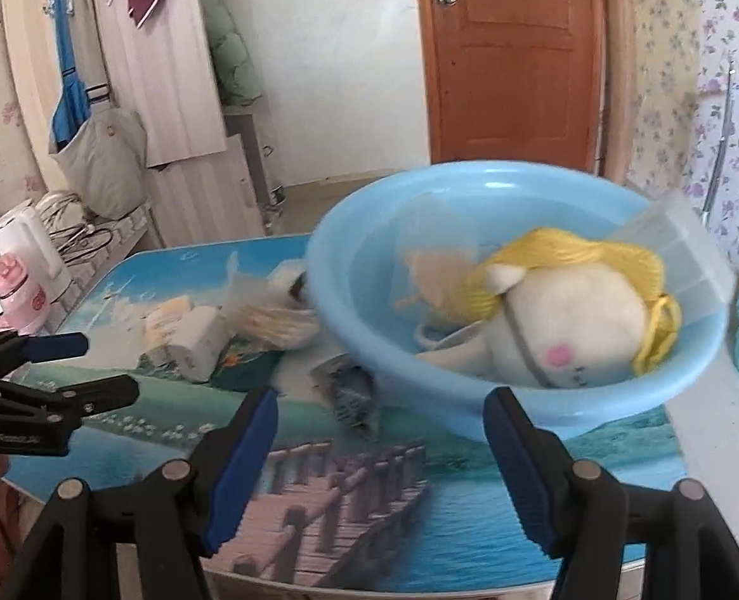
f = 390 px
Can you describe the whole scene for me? A robot gripper reaches over a table printed with a picture of water and a wooden walkway. On the table is a light blue basin holding a white plush toy, something yellow and some clear plastic, with small packets and white items beside it. Behind are a reddish-brown door, a white wall, a hanging bag and flowered fabric or wallpaper.
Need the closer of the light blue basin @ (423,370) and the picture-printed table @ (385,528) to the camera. The light blue basin.
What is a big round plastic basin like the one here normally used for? Washing or holding things
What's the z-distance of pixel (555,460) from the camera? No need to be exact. About 8 cm.
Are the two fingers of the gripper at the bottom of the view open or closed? The gripper is open, with its two fingers spread apart.
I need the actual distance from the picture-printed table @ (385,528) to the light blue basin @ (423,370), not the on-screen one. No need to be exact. About 10 cm.
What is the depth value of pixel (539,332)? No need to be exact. About 15 cm.
